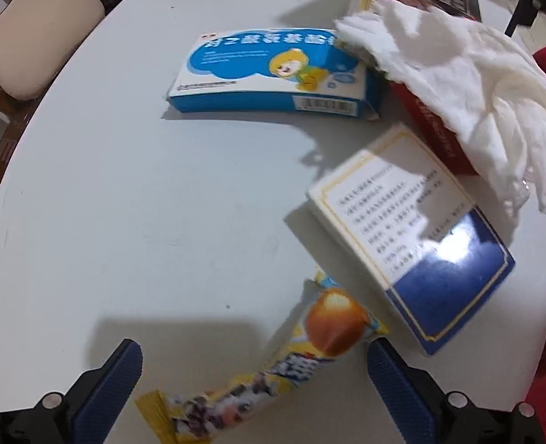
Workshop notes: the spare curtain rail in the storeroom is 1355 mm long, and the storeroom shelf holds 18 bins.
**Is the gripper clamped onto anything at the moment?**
No, its fingers are open, with a colourful wrapped item lying between them.

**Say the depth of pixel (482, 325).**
9.5 centimeters

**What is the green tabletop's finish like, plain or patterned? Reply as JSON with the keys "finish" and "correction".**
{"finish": "plain", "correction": "The tabletop is white or pale grey, not green."}

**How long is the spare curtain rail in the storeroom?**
1355 mm

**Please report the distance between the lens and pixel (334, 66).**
11.6 centimeters

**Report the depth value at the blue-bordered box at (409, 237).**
9.1 centimeters

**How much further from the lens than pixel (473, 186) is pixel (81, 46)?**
10.5 centimeters

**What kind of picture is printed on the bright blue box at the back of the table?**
A yellow cartoon character

